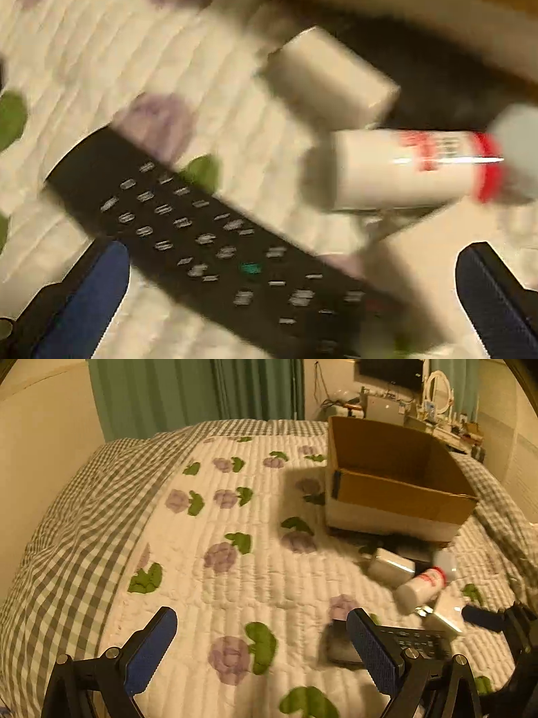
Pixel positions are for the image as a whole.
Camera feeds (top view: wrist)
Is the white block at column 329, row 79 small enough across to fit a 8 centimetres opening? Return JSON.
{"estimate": true}
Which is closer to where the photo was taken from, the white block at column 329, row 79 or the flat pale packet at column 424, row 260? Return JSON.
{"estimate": "flat pale packet"}
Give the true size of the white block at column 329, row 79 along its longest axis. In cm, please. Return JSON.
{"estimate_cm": 5.9}
